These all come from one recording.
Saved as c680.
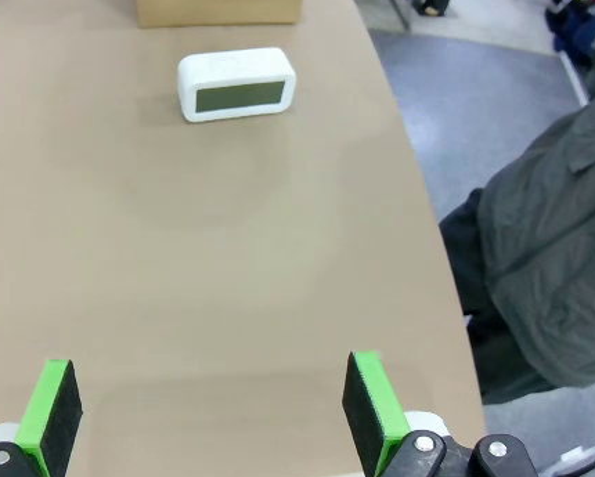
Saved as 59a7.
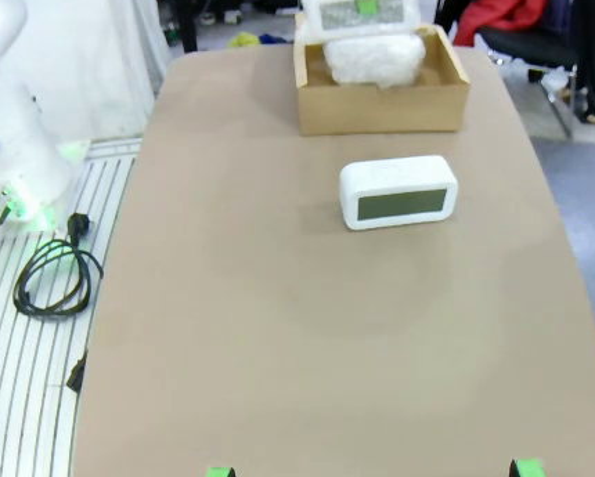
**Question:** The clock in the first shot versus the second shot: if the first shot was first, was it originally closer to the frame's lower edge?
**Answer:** no

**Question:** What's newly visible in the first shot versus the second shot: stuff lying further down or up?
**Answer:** down

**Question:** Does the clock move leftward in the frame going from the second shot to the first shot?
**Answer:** yes

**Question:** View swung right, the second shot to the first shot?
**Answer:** yes

